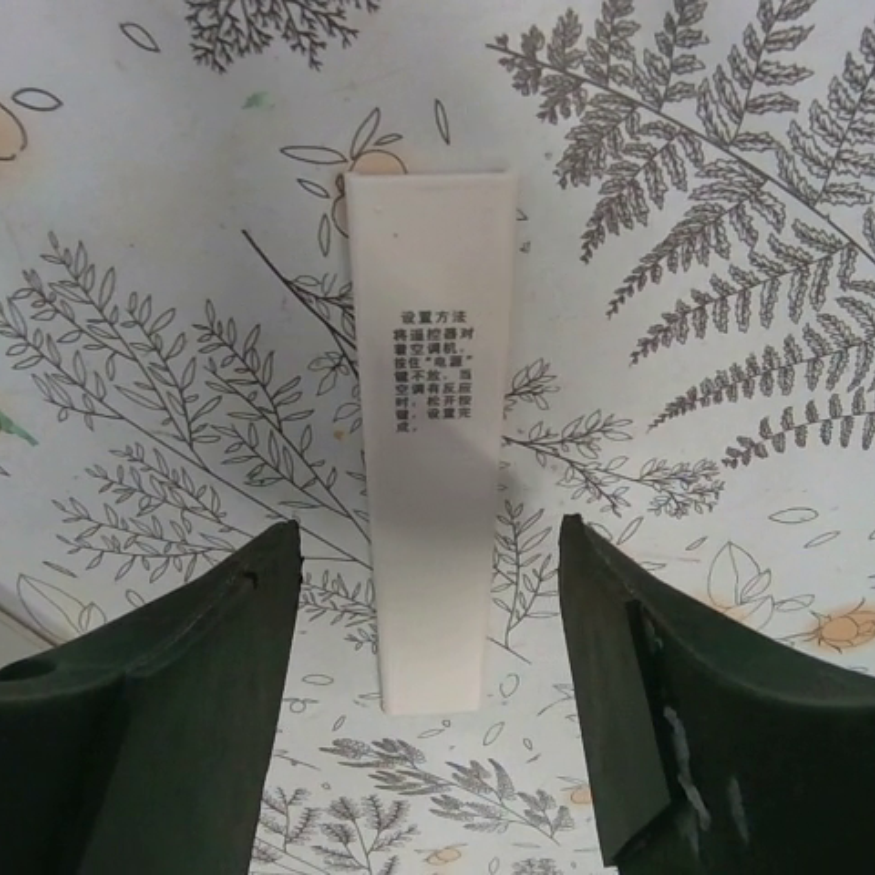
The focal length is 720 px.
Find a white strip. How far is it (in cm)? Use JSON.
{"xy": [432, 237], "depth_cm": 12.6}
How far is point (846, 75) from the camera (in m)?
0.117
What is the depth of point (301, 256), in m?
0.128
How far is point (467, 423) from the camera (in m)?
0.151
